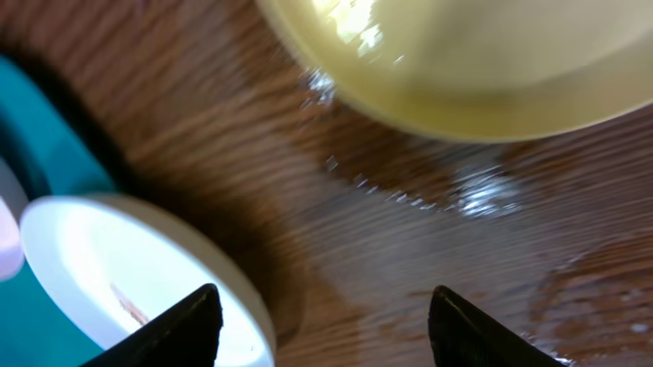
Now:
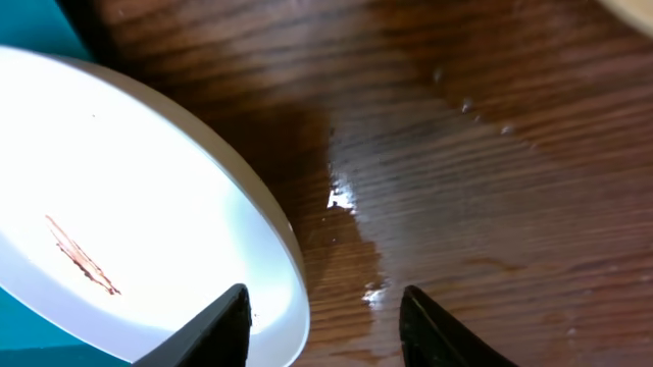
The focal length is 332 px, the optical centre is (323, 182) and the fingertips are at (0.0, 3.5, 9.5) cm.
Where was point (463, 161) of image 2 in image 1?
[374, 219]
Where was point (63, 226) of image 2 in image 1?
[120, 290]
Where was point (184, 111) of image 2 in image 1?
[176, 220]
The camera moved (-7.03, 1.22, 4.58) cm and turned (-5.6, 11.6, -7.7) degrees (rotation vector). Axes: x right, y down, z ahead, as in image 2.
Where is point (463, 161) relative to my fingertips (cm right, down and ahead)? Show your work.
In image 1: (374, 219)
Lens distortion: small
Without the rotation = (374, 219) rotated by (5.6, -11.6, 7.7) degrees = (303, 188)
Parallax in x = 303 - 463 = -160 px
Pixels from centre = 303 - 323 = -20 px
Depth = (focal length * move right - pixels from centre * move ahead) / parallax = (332 * (-7.03) - (-20) * 4.58) / (-160) = (-2333.96 - (-91.6)) / (-160) = -2242.36 / (-160) = 14.0 cm
Right of the camera = (x - centre x) * depth / focal length = (463 - 323) * 14.0 / 332 = 5.9 cm
Down from the camera = (y - centre y) * depth / focal length = (161 - 182) * 14.0 / 332 = -0.9 cm
From the fingertips = (right, down, depth) - fingertips = (5.9, -0.9, 14.0) - (0.0, 3.5, 9.5) = (5.9, -4.4, 4.5) cm
Between the fingers? no
